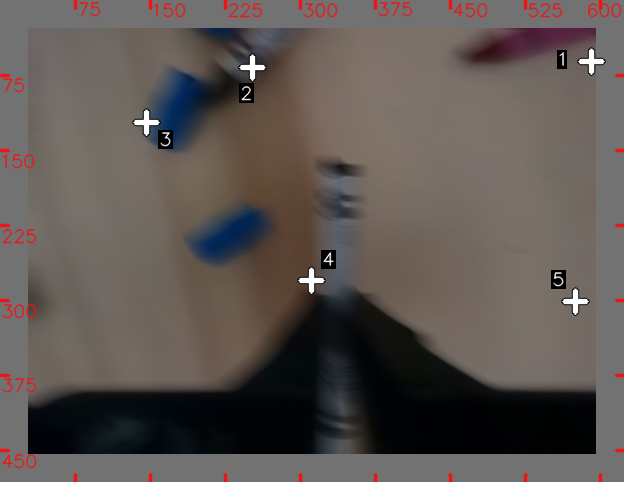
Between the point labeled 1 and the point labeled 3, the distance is 15.7 cm.
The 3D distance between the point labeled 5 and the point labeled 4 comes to 10.2 cm.
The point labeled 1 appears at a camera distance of 13.6 cm.
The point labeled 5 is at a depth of 14.7 cm.
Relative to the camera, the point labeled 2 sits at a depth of 12.6 cm.
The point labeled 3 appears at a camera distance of 12.9 cm.
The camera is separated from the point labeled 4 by 13.9 cm.
